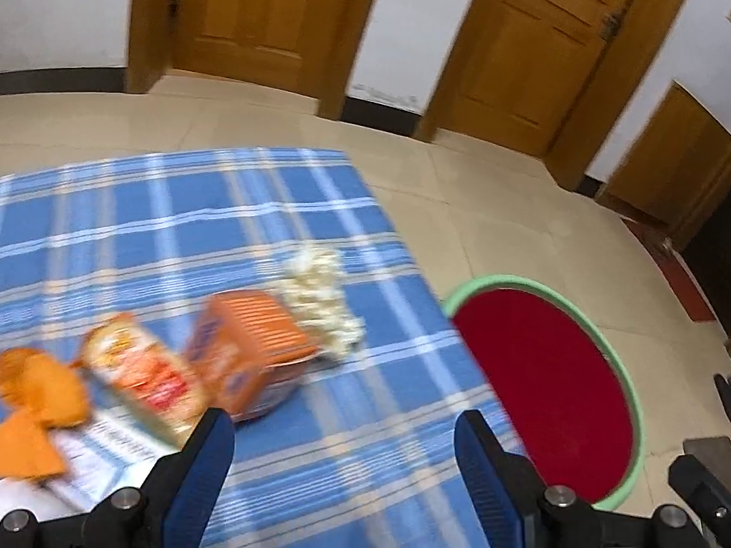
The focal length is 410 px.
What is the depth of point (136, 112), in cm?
138.6
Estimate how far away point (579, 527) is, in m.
0.063
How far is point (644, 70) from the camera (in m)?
1.368
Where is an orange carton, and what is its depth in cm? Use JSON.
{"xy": [247, 351], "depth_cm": 18.2}
